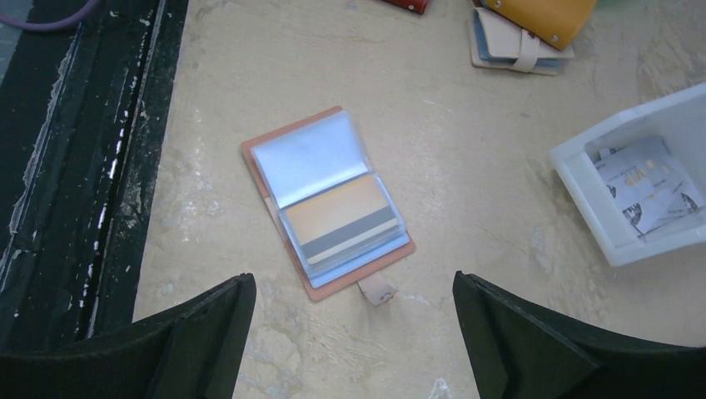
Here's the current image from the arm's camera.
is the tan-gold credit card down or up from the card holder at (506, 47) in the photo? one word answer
down

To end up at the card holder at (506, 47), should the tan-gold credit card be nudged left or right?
right

